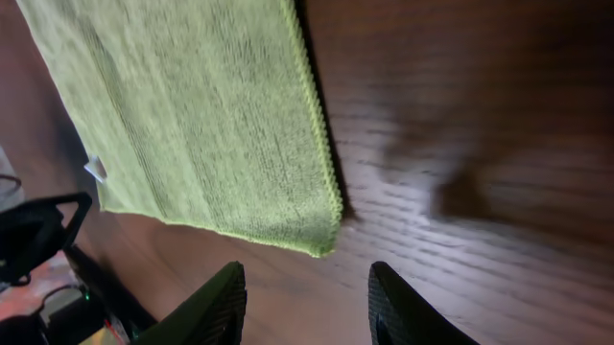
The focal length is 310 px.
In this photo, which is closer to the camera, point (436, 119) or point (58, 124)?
point (436, 119)

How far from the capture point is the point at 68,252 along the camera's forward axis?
60.3cm

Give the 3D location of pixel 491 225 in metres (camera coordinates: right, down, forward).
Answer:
(0.055, 0.016, 0.090)

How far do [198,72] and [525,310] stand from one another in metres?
0.159

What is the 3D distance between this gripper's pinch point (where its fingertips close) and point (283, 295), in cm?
9.2

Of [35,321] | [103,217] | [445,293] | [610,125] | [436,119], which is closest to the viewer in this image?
[610,125]

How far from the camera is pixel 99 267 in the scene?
1.744ft

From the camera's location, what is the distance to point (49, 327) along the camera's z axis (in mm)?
450

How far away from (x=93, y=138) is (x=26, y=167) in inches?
19.28

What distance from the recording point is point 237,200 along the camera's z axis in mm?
171

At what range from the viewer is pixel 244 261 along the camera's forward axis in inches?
7.56

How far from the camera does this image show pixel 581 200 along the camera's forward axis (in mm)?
75

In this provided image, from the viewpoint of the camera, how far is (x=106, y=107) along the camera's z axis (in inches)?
9.34

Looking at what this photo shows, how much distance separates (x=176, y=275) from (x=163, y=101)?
17.8 cm

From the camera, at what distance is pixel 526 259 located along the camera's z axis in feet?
0.288

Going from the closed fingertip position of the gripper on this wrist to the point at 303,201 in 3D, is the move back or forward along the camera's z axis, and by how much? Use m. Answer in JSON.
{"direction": "forward", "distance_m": 0.040}

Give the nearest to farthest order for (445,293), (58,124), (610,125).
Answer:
(610,125) < (445,293) < (58,124)

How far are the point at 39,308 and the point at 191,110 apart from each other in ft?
1.756

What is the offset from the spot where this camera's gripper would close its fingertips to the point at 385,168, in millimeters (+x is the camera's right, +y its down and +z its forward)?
(28, -36, 11)

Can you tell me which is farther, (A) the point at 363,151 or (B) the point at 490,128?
(A) the point at 363,151

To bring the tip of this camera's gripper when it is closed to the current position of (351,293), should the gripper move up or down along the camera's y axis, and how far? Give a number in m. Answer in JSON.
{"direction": "down", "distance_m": 0.021}

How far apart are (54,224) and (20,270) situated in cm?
4.8

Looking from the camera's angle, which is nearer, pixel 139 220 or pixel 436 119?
pixel 436 119

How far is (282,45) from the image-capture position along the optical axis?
0.366 ft

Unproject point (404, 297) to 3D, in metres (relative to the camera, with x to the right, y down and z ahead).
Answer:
(0.023, 0.029, 0.070)

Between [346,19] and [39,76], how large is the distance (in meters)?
0.367

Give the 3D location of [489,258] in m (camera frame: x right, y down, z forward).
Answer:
(0.057, 0.027, 0.094)
